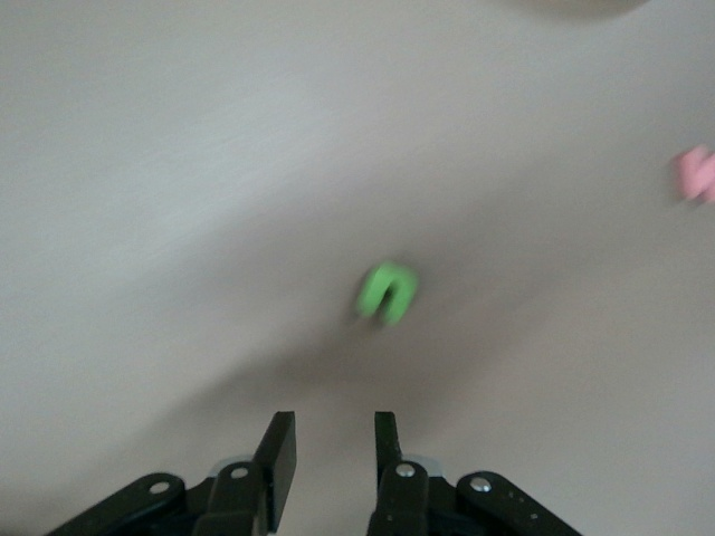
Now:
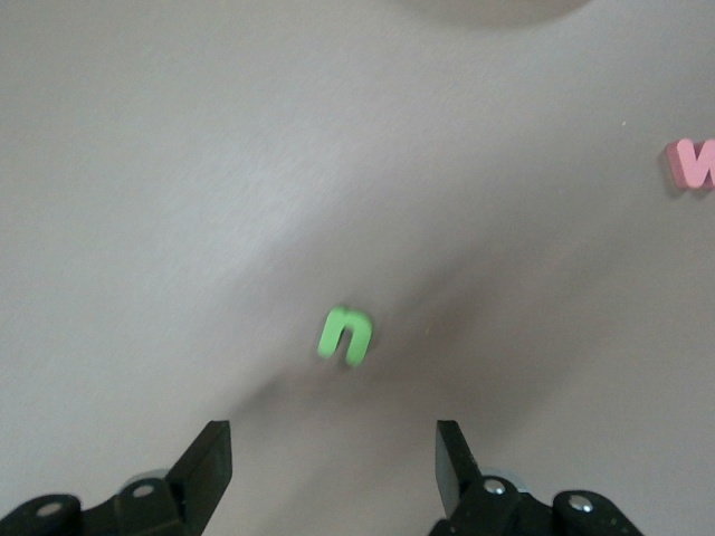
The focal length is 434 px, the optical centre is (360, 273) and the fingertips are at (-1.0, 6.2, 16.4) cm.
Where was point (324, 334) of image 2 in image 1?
[369, 290]
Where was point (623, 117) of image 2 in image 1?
[646, 120]
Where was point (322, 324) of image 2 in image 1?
[366, 280]
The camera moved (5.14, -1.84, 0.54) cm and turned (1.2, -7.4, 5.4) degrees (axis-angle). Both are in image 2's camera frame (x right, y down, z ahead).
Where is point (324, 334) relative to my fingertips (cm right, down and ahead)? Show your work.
In image 1: (369, 290)
Lens distortion: small
With the camera's turn undone = (369, 290) rotated by (-1.2, 7.4, -5.4) degrees = (428, 296)
Disparity in x = 428 - 324 = 104 px
Pixels from centre = 428 - 360 = 68 px
Depth = (focal length * move right - pixels from centre * move ahead) / disparity = (434 * 5.14 - 68 * 0.54) / 104 = (2230.76 - 36.72) / 104 = 2194.04 / 104 = 21.1 cm
Right of the camera = (x - centre x) * depth / focal length = (324 - 360) * 21.1 / 434 = -1.8 cm
Down from the camera = (y - centre y) * depth / focal length = (334 - 273) * 21.1 / 434 = 3.0 cm
Offset = (right, down, depth) - fingertips = (-1.8, 3.0, 21.1) - (-1.0, 6.2, 16.4) = (-0.8, -3.2, 4.7) cm
Between the fingers? no
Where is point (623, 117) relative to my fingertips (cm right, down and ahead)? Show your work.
In image 1: (646, 120)
Lens distortion: small
With the camera's turn undone = (646, 120) rotated by (-1.2, 7.4, -5.4) degrees = (714, 84)
Disparity in x = 714 - 623 = 91 px
Pixels from centre = 714 - 360 = 354 px
Depth = (focal length * move right - pixels from centre * move ahead) / disparity = (434 * 5.14 - 354 * 0.54) / 91 = (2230.76 - 191.16) / 91 = 2039.6 / 91 = 22.4 cm
Right of the camera = (x - centre x) * depth / focal length = (623 - 360) * 22.4 / 434 = 13.6 cm
Down from the camera = (y - centre y) * depth / focal length = (117 - 273) * 22.4 / 434 = -8.1 cm
Offset = (right, down, depth) - fingertips = (13.6, -8.1, 22.4) - (-1.0, 6.2, 16.4) = (14.6, -14.3, 6.0) cm
Between the fingers? no
